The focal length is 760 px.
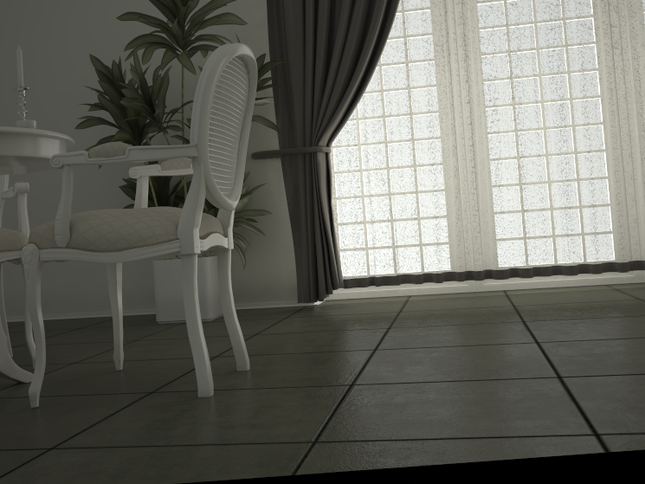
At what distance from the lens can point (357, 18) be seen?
14.4ft

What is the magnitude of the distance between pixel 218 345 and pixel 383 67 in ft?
7.10

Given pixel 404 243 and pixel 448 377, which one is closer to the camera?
pixel 448 377

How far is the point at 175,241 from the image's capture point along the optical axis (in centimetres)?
225

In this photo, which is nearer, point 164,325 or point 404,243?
point 164,325

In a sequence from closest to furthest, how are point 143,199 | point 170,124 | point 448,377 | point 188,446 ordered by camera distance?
1. point 188,446
2. point 448,377
3. point 143,199
4. point 170,124

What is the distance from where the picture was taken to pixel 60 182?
5052 mm

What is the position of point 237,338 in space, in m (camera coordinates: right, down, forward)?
(-0.29, 0.33, 2.61)

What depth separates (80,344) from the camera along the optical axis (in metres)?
3.67

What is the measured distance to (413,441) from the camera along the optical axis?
163 cm

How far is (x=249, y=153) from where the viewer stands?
4.82 m

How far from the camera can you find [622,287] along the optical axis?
4.45 m

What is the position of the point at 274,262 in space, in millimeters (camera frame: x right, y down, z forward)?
(-303, 129, 4809)

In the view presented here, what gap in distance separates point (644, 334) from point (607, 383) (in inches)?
33.3

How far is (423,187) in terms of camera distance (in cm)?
462

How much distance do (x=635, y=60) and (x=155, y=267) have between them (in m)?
2.98

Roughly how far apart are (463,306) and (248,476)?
2.78 meters

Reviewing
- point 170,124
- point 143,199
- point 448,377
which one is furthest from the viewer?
point 170,124

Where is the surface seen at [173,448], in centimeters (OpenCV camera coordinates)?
(-33, 45, 171)

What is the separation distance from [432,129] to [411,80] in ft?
1.08

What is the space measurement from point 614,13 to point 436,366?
9.57 feet

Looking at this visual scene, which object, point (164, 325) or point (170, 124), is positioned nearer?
point (164, 325)

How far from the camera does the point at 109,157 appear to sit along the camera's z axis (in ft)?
7.20
